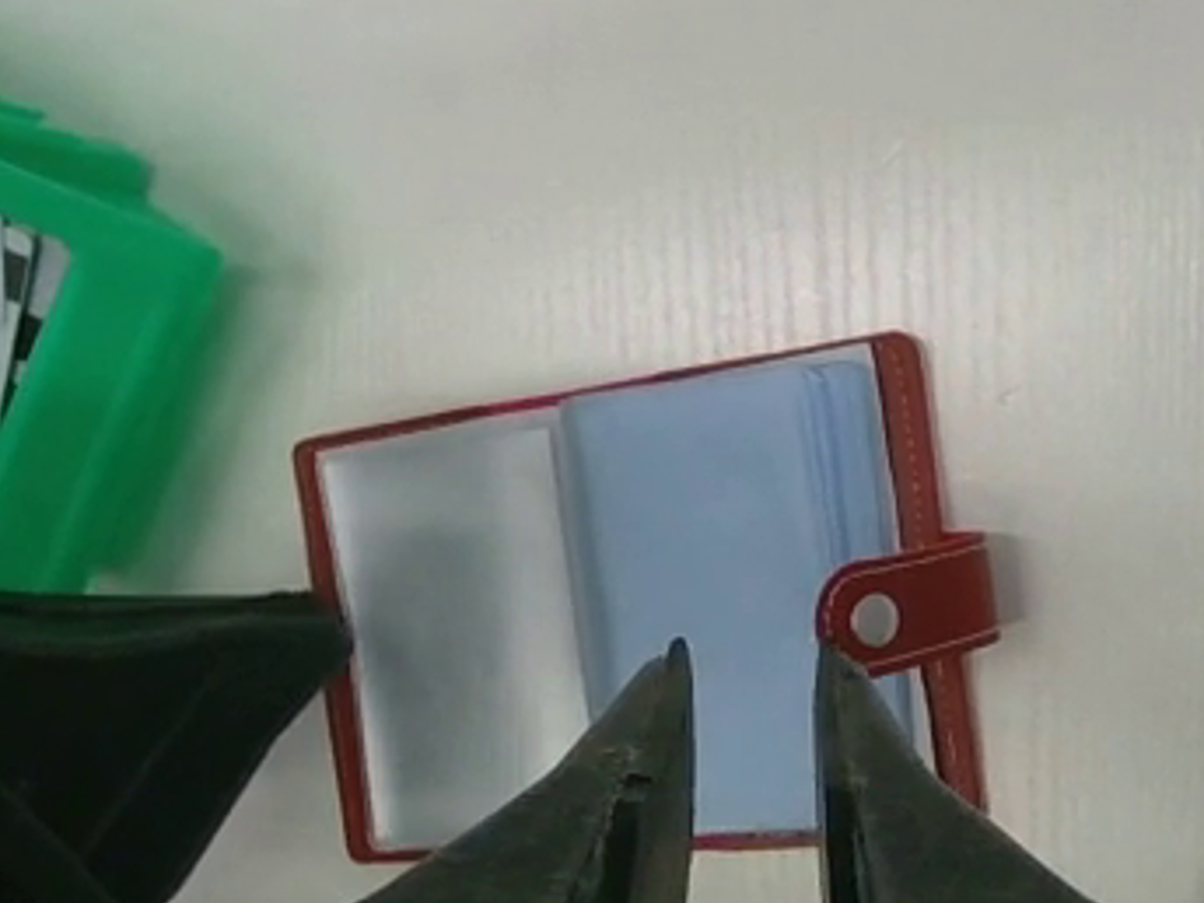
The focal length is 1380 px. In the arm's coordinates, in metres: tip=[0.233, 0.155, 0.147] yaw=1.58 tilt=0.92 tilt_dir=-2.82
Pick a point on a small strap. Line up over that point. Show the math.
Small strap: pixel (904, 610)
Going straight down, the gripper lands at: (1033, 602)
Gap right in the picture ≈ -0.017 m
Gap up in the picture ≈ 0.000 m
Picture right, in the arm's axes = (cos(yaw), sin(yaw)) = (cos(1.58), sin(1.58)) = (-0.009, 1.000)
Picture up, in the arm's axes = (-sin(yaw), cos(yaw)) = (-1.000, -0.009)
Move = gap right × picture right + gap up × picture up = -0.017 × (-0.009, 1.000) + 0.000 × (-1.000, -0.009) = (0.000, -0.017) m
New position = tip + move = (0.233, 0.155) + (0.000, -0.017) = (0.233, 0.138) m
Distance to move = √(0.000² + (-0.017)²) = 0.017 m
Lined up before moving (within 0.02 m)? 0.017 < 0.02, so yes
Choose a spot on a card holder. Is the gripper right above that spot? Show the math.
Card holder: pixel (512, 551)
Going straight down, the gripper lands at: (1033, 602)
Gap right in the picture ≈ -0.121 m
Gap up in the picture ≈ 0.010 m
Picture right, in the arm's axes = (cos(yaw), sin(yaw)) = (cos(1.58), sin(1.58)) = (-0.009, 1.000)
Picture up, in the arm's axes = (-sin(yaw), cos(yaw)) = (-1.000, -0.009)
Move = gap right × picture right + gap up × picture up = -0.121 × (-0.009, 1.000) + 0.010 × (-1.000, -0.009) = (-0.009, -0.121) m
New position = tip + move = (0.233, 0.155) + (-0.009, -0.121) = (0.224, 0.034) m
Distance to move = √((-0.009)² + (-0.121)²) = 0.121 m
Lined up (within 0.02 m)? 0.121 ≥ 0.02, so no
